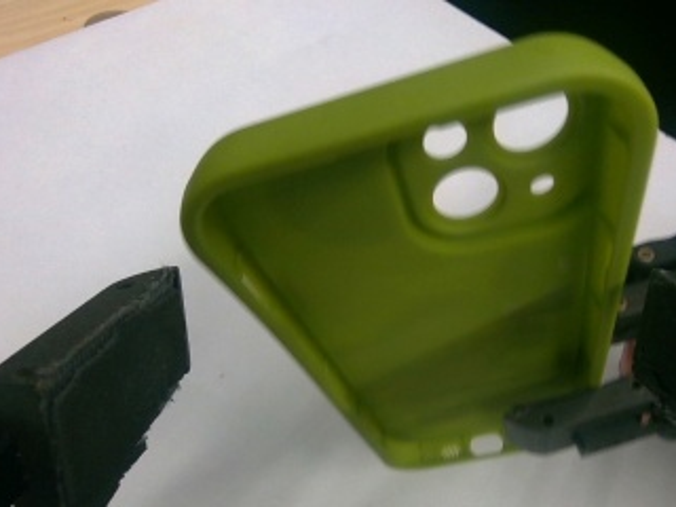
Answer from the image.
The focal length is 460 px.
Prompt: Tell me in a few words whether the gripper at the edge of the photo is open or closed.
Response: Open

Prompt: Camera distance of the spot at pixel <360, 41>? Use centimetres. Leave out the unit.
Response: 37.6

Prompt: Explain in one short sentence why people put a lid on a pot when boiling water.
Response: A lid traps heat so the water boils faster.

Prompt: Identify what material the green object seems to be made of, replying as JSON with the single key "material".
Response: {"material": "silicone or soft plastic"}

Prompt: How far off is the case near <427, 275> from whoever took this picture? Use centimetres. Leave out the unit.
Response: 10.9

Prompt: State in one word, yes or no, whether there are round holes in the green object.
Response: Yes

